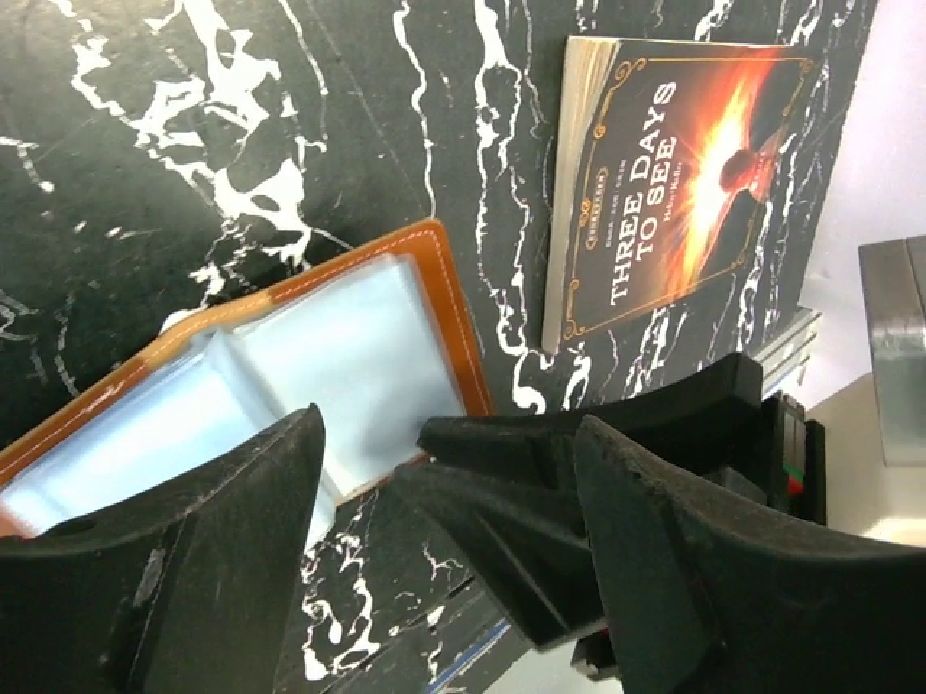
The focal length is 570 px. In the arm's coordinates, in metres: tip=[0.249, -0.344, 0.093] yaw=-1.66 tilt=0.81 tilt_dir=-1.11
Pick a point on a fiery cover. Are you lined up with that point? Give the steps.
Fiery cover: at (673, 174)
Spot straight below the gripper: (331, 348)
Offset right in the picture: about 0.209 m
Offset up in the picture: about 0.031 m
Picture right, in the arm's axes = (cos(yaw), sin(yaw)) = (cos(-1.66), sin(-1.66)) = (-0.089, -0.996)
Picture up, in the arm's axes = (-sin(yaw), cos(yaw)) = (0.996, -0.089)
Move = offset right * picture right + offset up * picture up = 0.209 * (-0.089, -0.996) + 0.031 * (0.996, -0.089) = (0.012, -0.211) m
Goal = tip + move = (0.249, -0.344) + (0.012, -0.211) = (0.261, -0.555) m
Length of the move = sqrt(0.012^2 + (-0.211)^2) = 0.211 m
Lined up (within 0.02 m)? 0.211 >= 0.02, so no
